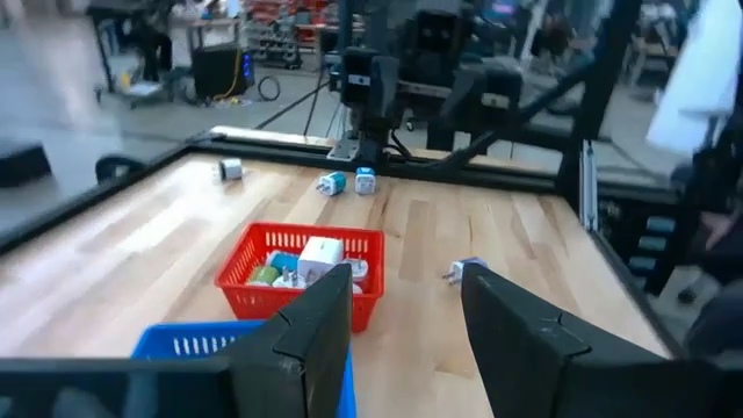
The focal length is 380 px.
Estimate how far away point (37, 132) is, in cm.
320.7
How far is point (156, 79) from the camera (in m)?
4.36
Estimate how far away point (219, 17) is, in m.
4.67
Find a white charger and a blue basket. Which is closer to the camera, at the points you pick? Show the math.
White charger: pixel (320, 256), depth ≈ 38.5 cm
Blue basket: pixel (194, 340), depth ≈ 28.9 cm
Depths: 28.9 < 38.5
Closer: blue basket
